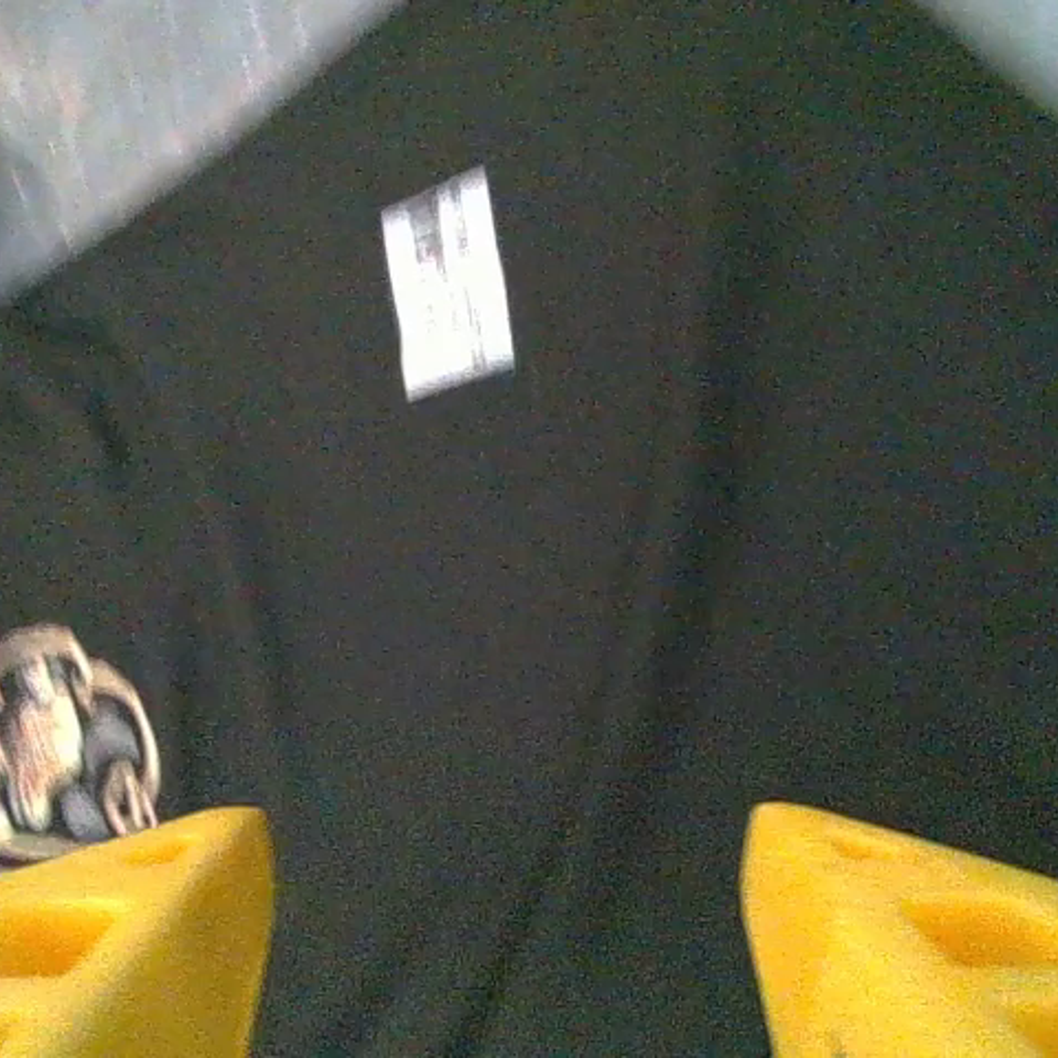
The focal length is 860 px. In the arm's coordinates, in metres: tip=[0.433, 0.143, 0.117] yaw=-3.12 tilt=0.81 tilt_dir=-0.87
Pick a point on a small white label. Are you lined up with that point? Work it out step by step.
Small white label: at (439, 232)
Going straight down, the gripper lands at: (764, 758)
Error right in the image ≈ -0.078 m
Error up in the image ≈ 0.130 m
Image right, in the arm's axes = (cos(yaw), sin(yaw)) = (cos(-3.12), sin(-3.12)) = (-1.000, -0.022)
Image up, in the arm's axes = (-sin(yaw), cos(yaw)) = (0.022, -1.000)
Move = error right × image right + error up × image up = -0.078 × (-1.000, -0.022) + 0.130 × (0.022, -1.000) = (0.081, -0.128) m
Goal = tip + move = (0.433, 0.143) + (0.081, -0.128) = (0.514, 0.015) m
Distance to move = √(0.081² + (-0.128)²) = 0.151 m
Lined up (within 0.02 m)? 0.151 ≥ 0.02, so no
